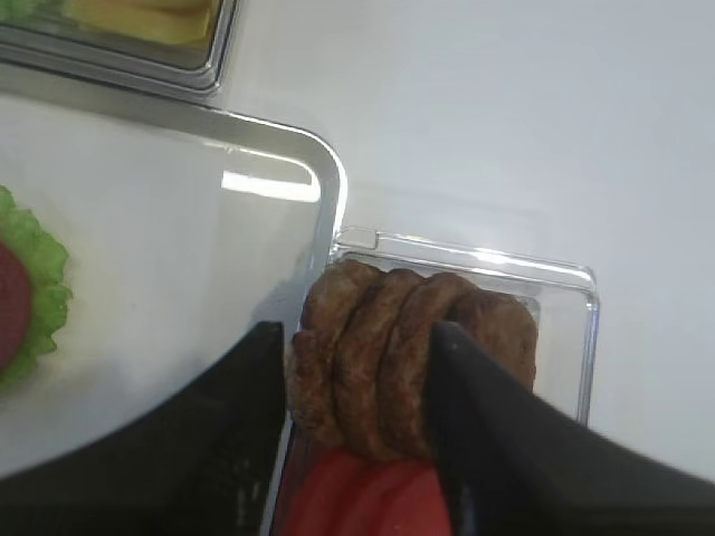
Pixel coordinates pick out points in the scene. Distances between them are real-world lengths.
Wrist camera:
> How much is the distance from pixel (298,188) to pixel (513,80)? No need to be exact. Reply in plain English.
The estimated distance from pixel (513,80) to pixel (298,188) is 143 mm.
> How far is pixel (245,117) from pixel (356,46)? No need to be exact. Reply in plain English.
The vector from pixel (245,117) to pixel (356,46) has a length of 82 mm.
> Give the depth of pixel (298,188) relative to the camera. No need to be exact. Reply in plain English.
The scene depth at pixel (298,188) is 302 mm.
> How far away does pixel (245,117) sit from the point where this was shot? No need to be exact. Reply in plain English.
The estimated depth of pixel (245,117) from the camera is 284 mm.
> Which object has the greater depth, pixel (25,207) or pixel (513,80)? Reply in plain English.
Of pixel (25,207) and pixel (513,80), the more remote from the camera is pixel (513,80).
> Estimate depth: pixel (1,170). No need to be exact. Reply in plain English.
Pixel (1,170) sits 282 mm from the camera.
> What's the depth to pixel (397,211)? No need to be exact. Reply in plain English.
Measured from the camera, pixel (397,211) is 309 mm away.
